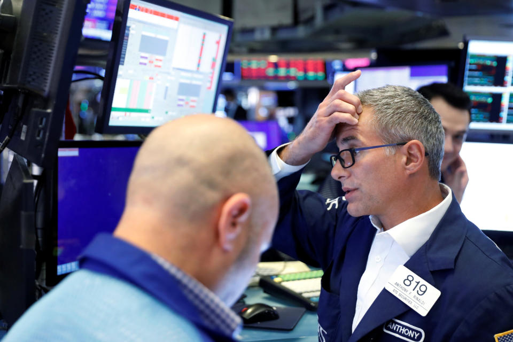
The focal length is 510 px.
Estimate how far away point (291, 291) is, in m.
1.950
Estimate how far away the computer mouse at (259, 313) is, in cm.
167.0
